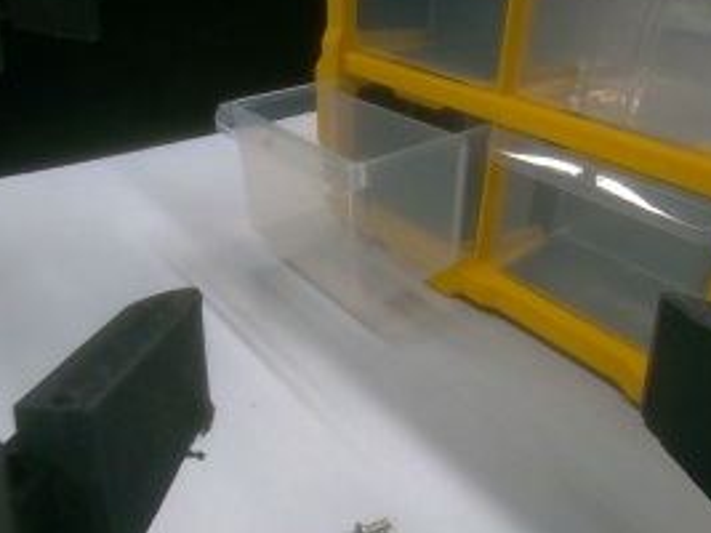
**depth of the surface at (225, 222)
I need it in cm. Return JSON.**
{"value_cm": 42.0}

**Compute the norm of the vector from the surface at (166, 126) to the surface at (225, 222). I need it in cm. Return JSON.**
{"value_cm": 28.3}

**Let me know the depth of the surface at (435, 110). I need it in cm. Return JSON.**
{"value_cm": 31.6}

**The surface at (54, 462) from the surface at (435, 110), distance in cm? Return JSON.**
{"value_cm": 28.4}

**Estimate how far the surface at (51, 81) lies from the surface at (414, 326) in the physical scene. I need it in cm. Return JSON.**
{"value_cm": 44.7}

